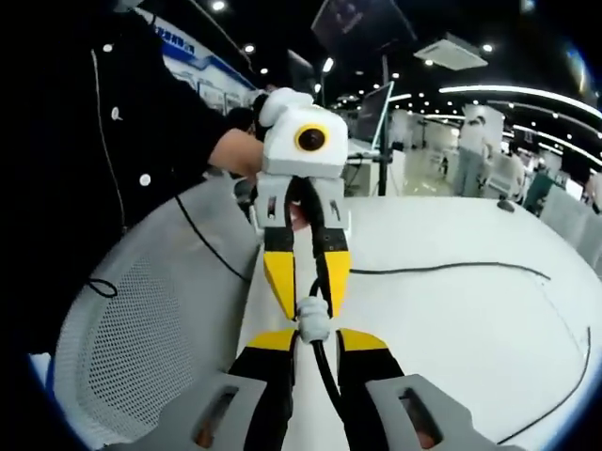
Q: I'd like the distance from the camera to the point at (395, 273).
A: The point at (395, 273) sits about 12.0 inches away.
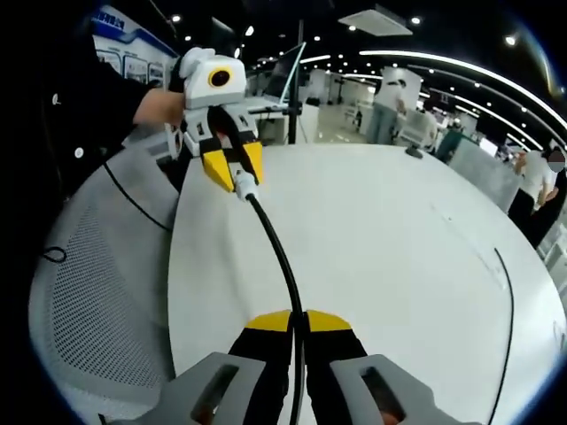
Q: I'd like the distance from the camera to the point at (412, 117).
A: The point at (412, 117) sits about 89.4 inches away.
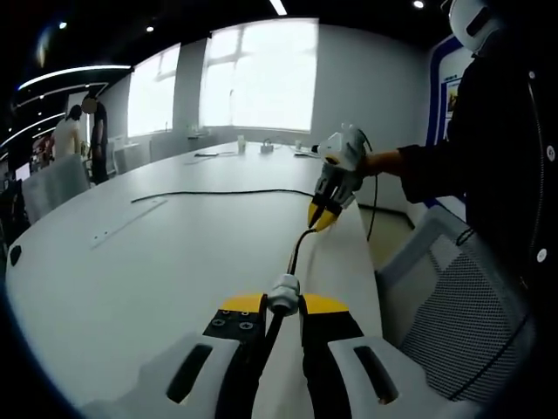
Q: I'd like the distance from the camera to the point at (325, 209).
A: The point at (325, 209) sits about 13.3 inches away.
